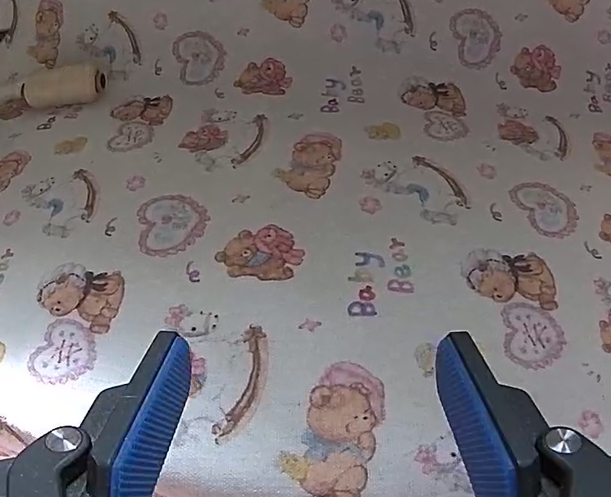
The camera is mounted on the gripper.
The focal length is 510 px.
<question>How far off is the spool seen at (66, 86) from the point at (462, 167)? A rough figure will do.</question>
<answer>23 centimetres.</answer>
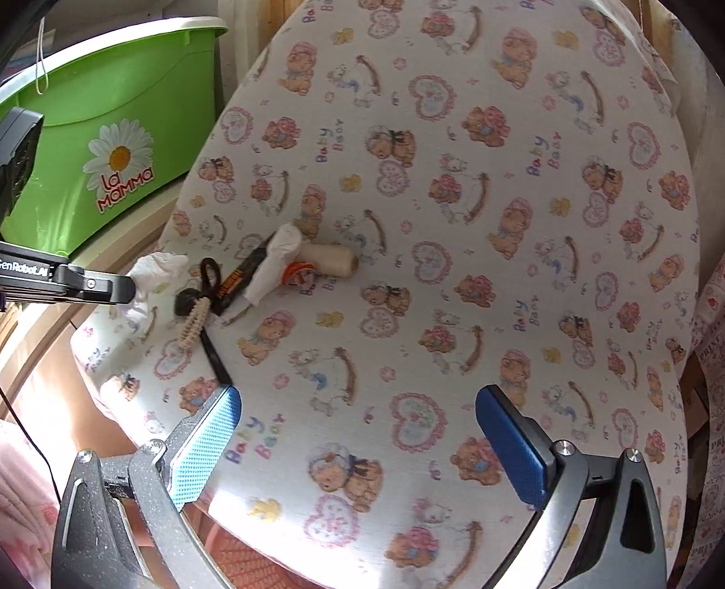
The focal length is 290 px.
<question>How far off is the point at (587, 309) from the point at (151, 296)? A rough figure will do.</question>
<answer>40 centimetres.</answer>
